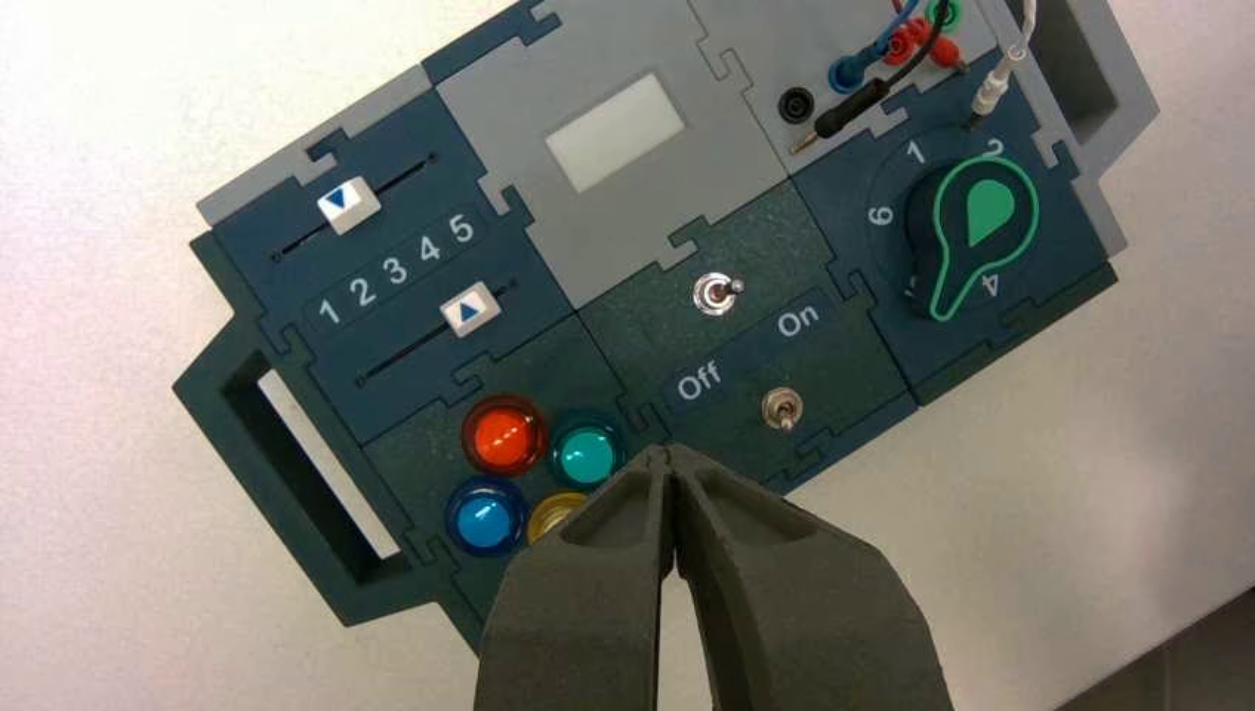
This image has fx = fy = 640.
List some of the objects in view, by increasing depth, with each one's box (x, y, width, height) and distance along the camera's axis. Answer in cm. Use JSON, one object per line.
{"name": "black probe plug", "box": [790, 79, 102, 77], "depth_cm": 21.8}
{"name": "blue gray task board", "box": [175, 0, 981, 647], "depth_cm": 24.8}

